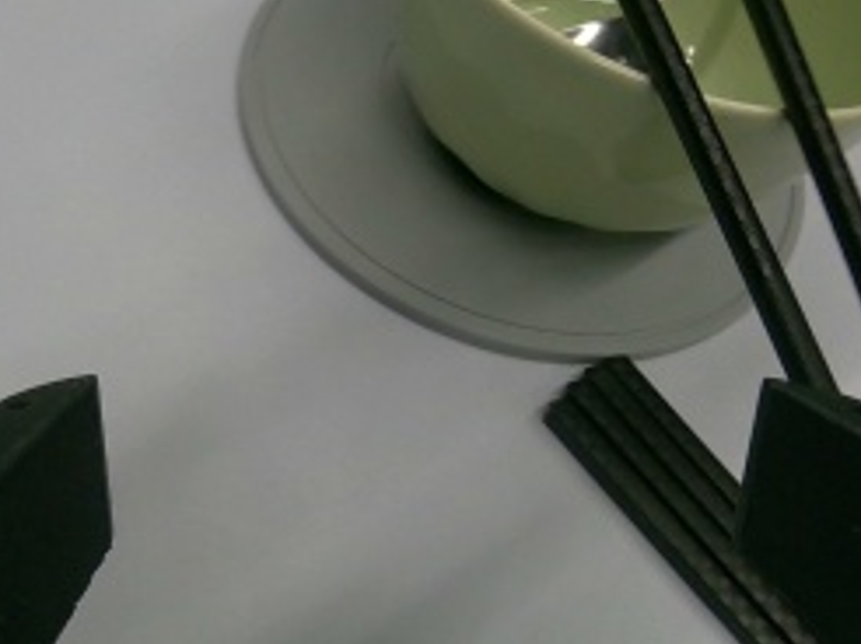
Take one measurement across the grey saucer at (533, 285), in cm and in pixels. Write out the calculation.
True size ≈ 13.6 cm
Opposite edges: (258, 21), (647, 351)
Size in the image = √((647 − 258)² + (351 − 21)²) = 510 px
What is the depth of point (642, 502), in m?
0.159
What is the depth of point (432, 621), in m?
0.146
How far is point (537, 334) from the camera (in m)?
0.175
